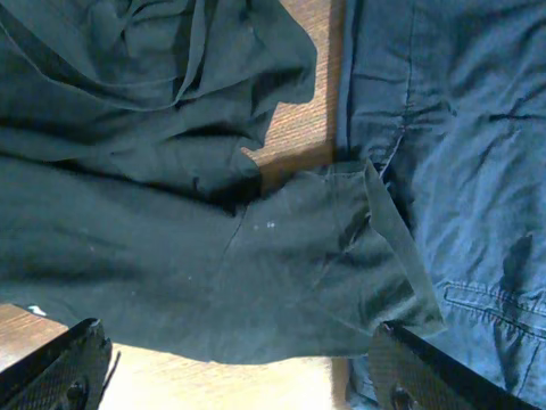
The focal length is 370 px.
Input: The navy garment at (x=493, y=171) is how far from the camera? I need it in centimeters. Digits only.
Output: 27.7
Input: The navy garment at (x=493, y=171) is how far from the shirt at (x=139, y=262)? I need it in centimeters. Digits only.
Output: 27.2
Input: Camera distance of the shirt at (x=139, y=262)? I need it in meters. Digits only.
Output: 0.288
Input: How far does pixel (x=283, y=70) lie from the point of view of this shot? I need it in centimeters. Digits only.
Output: 25.5
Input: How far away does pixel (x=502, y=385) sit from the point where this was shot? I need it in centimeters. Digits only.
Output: 28.7
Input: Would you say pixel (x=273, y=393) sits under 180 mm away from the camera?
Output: No
